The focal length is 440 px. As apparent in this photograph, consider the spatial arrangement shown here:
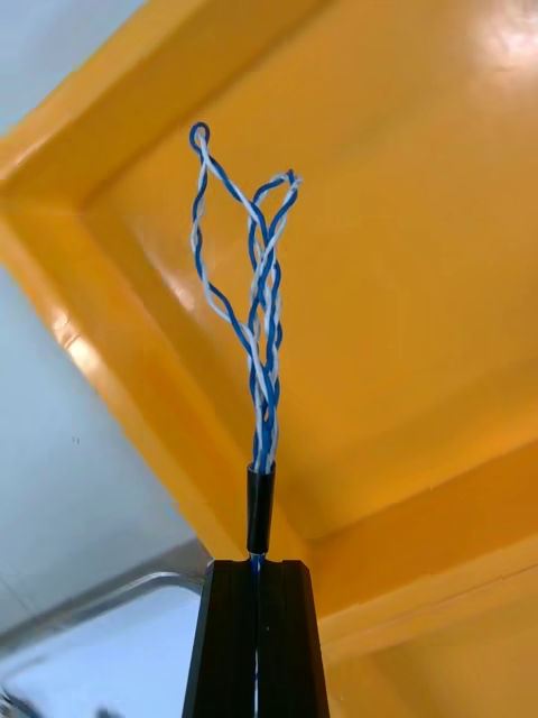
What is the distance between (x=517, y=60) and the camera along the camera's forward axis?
0.712 ft

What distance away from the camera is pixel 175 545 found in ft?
1.07

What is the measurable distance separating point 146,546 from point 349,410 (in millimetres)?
186

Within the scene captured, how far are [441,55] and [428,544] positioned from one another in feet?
0.85

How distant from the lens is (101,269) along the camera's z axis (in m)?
0.27

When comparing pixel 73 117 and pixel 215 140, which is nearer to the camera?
pixel 73 117

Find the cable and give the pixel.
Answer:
[256, 325]

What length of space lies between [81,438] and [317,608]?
0.19m

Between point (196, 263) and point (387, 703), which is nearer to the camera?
point (196, 263)

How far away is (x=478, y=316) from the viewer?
9.81 inches

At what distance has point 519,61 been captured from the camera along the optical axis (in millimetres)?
217

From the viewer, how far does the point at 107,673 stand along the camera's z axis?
36.5cm

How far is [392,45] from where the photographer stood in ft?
0.74

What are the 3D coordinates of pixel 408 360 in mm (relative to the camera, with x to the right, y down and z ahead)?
(88, 1, 262)

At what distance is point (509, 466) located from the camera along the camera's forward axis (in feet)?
0.84

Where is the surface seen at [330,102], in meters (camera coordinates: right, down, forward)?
(0.038, -0.137, 0.236)

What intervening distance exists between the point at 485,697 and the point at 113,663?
11.24 inches

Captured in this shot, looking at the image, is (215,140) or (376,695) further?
(376,695)
